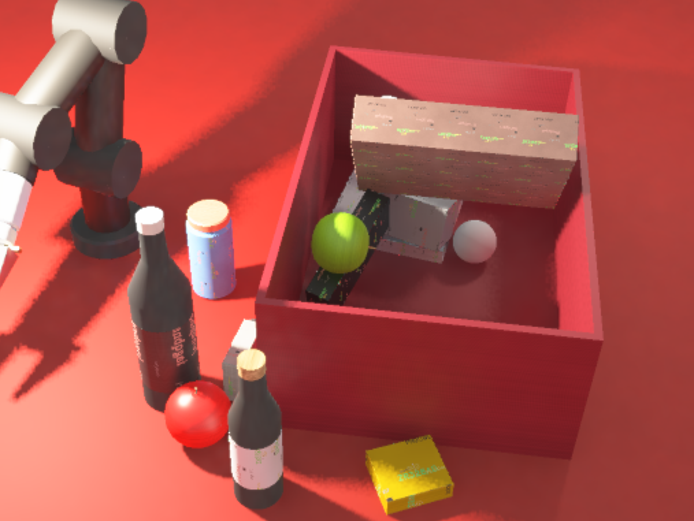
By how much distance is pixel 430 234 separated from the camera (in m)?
1.48

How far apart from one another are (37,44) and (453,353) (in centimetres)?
124.1

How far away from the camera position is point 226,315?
144.5 cm

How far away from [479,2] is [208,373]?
1208 mm

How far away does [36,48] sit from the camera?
6.520ft

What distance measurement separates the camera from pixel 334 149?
1.72m

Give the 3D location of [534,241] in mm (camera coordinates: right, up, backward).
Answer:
(300, 30, -1578)

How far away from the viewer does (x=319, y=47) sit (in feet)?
6.64

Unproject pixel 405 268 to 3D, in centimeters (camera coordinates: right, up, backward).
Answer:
(9.0, -1.3, -152.3)

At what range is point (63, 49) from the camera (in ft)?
4.39

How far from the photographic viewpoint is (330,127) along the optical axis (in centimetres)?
163.1

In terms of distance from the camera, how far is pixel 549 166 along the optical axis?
1.26 meters

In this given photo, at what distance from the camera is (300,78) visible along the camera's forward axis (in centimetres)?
193.1

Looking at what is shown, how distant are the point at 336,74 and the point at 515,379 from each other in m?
0.66

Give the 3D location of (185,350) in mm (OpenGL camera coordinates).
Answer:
(-200, -112, -1248)
